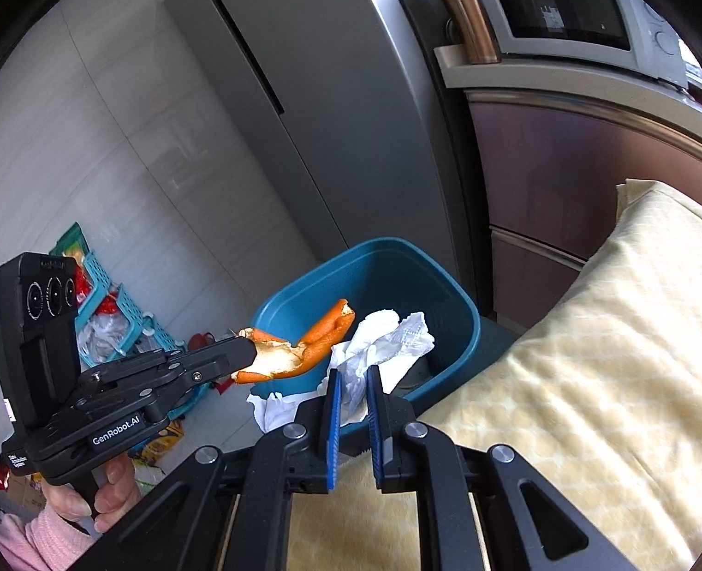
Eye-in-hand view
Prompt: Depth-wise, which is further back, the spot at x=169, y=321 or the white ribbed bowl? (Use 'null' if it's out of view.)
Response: null

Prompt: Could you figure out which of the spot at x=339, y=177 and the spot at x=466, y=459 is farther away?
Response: the spot at x=339, y=177

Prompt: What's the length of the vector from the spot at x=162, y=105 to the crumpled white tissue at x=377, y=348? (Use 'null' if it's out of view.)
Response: about 129.9 cm

